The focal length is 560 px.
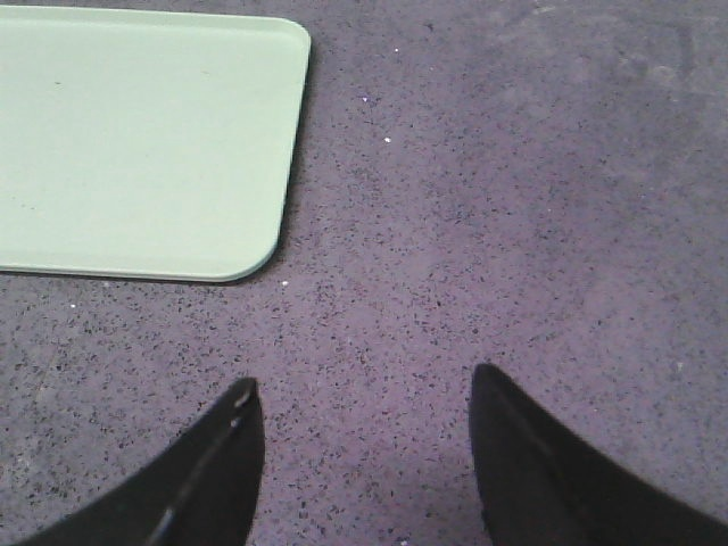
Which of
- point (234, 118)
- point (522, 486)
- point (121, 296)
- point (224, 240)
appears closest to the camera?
point (522, 486)

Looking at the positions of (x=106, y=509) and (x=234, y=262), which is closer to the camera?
(x=106, y=509)

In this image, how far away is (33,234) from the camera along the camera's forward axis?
0.358m

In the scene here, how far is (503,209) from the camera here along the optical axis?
38.0 cm

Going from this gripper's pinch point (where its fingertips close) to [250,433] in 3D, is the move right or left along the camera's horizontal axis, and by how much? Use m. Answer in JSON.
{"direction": "left", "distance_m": 0.023}

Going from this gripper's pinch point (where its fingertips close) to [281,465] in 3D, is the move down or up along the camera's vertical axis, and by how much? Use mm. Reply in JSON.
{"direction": "down", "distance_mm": 71}

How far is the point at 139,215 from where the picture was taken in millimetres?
369

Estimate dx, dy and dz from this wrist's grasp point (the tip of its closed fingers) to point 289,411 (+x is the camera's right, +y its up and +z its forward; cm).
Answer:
(-4.1, -4.8, 18.0)

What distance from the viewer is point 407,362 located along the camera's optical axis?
0.314 metres

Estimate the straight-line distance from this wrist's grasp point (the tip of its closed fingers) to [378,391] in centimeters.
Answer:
19.1

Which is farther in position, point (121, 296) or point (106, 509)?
point (121, 296)

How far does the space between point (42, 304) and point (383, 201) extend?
0.219 metres

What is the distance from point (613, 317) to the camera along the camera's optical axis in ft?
1.093

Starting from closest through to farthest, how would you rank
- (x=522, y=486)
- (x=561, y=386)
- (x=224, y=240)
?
(x=522, y=486) → (x=561, y=386) → (x=224, y=240)

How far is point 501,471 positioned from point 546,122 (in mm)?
384

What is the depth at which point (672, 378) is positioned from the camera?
1.022 feet

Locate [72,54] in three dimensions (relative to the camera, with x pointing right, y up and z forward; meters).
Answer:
(-0.237, 0.169, 0.464)

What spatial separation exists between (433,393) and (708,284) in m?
0.189

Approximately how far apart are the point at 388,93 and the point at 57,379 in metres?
0.307

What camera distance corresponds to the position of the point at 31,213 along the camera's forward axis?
14.49 inches

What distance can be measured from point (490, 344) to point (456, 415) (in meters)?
0.048

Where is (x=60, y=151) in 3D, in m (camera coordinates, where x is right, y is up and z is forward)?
(-0.212, 0.076, 0.400)

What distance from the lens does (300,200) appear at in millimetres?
381

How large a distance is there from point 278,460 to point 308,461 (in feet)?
0.050

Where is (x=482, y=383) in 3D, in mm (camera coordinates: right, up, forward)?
(23, -23, 106)

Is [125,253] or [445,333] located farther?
[125,253]

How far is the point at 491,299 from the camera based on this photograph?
33.9 centimetres
